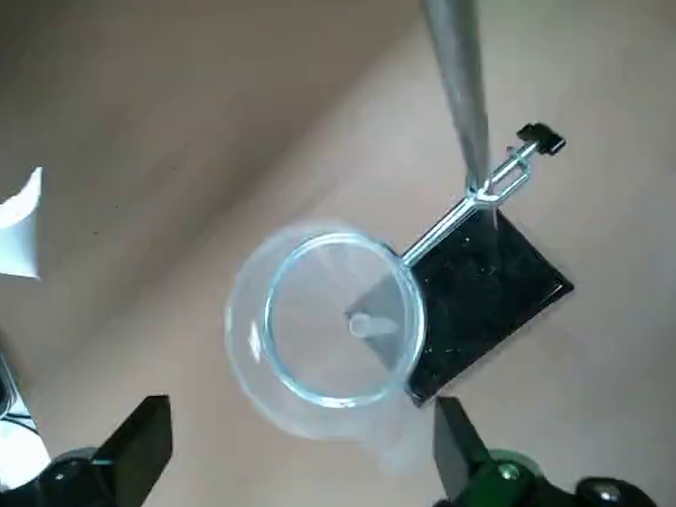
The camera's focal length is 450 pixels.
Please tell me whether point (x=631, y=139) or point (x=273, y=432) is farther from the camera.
point (x=273, y=432)
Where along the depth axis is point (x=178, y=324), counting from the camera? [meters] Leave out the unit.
0.627
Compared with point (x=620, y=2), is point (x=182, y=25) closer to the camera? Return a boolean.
False
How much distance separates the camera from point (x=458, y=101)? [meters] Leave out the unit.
0.112
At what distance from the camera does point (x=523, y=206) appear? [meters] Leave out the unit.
0.498
